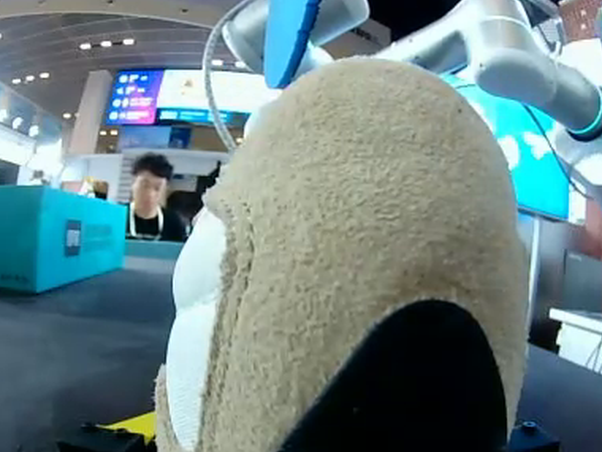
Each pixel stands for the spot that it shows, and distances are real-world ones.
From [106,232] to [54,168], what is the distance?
641.6cm

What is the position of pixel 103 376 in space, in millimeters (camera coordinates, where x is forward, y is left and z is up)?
(168, 125, -88)

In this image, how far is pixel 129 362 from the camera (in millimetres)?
198

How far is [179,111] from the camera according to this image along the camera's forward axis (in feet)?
19.298

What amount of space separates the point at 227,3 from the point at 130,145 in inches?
121.47

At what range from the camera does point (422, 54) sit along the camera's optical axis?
494 millimetres

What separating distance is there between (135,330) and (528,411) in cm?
33.0

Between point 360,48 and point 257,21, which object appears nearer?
point 257,21

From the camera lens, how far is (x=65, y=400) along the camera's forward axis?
129 millimetres

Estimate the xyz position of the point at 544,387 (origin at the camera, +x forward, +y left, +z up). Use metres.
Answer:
(0.204, -0.207, -0.127)

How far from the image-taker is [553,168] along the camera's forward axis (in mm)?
1600

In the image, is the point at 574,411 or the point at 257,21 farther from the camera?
the point at 257,21

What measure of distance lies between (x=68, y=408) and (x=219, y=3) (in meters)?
5.792

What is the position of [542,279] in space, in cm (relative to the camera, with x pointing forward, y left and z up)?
(166.1, -148.7, -27.0)

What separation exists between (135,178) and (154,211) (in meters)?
0.194

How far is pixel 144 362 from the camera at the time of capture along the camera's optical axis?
0.205 metres

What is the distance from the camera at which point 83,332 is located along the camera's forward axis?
238mm

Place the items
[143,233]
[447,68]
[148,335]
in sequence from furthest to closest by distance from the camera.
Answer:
[143,233] → [447,68] → [148,335]

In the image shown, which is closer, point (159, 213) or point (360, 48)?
point (159, 213)

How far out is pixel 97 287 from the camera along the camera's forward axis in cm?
43.1

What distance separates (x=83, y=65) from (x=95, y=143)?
1850mm

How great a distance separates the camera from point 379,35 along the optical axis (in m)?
5.236

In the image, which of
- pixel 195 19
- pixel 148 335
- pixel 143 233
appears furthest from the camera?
pixel 195 19
